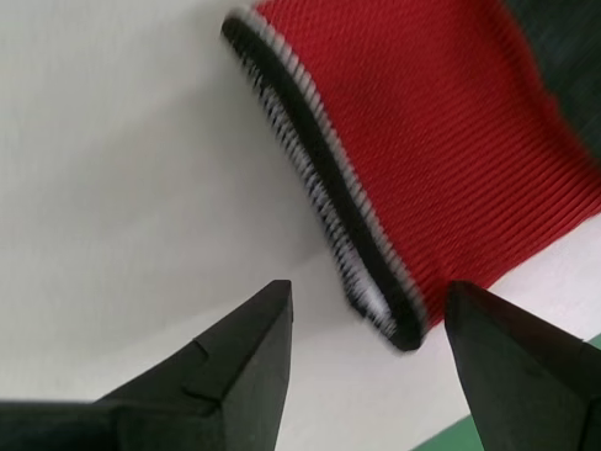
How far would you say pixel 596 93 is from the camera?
102 millimetres

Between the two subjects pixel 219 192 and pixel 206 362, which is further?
pixel 219 192

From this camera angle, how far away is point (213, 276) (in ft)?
0.394

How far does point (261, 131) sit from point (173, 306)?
1.91 inches

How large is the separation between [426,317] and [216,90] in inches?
2.87

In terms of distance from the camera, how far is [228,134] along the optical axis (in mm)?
118

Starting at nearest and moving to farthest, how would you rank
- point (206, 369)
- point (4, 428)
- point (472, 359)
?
point (4, 428) → point (206, 369) → point (472, 359)

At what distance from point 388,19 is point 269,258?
6.3cm

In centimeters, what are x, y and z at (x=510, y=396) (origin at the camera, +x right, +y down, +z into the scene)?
(3.3, 2.7, 7.5)

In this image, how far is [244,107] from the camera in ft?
0.388

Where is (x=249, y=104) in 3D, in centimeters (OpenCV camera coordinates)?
(-1.3, -3.0, 11.8)

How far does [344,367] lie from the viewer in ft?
0.400

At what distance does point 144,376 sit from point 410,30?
0.092 m

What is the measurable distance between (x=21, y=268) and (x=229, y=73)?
2.77 inches

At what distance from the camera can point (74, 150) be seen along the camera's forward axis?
0.389ft

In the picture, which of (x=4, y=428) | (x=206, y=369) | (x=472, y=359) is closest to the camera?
(x=4, y=428)

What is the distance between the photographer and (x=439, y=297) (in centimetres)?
10.6

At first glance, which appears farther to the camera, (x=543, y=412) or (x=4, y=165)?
(x=4, y=165)

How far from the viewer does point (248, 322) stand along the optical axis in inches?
3.12

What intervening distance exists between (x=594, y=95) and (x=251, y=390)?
94 millimetres

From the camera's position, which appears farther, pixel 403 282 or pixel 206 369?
pixel 403 282

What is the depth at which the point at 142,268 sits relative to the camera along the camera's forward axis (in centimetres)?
12.0

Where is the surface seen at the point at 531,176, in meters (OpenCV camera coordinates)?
(0.054, -0.011, 0.110)
